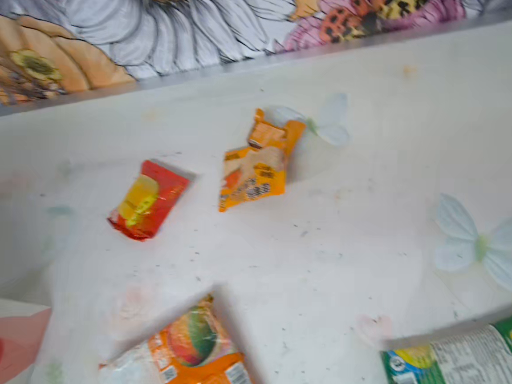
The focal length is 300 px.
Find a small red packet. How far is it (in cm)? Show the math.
Location: (138, 216)
Endpoints: (129, 189), (168, 213)
Size in the image = √((168 - 129)² + (213 - 189)²) = 46 px
True size ≈ 5.5 cm
Depth = focal length · true size / size in the image = 300 · 5.5 / 46 = 35.9 cm
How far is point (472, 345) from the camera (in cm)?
26.2
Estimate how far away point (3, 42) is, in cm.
45.2
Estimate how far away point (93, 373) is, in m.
0.339
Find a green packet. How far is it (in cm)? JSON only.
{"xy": [494, 376], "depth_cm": 24.9}
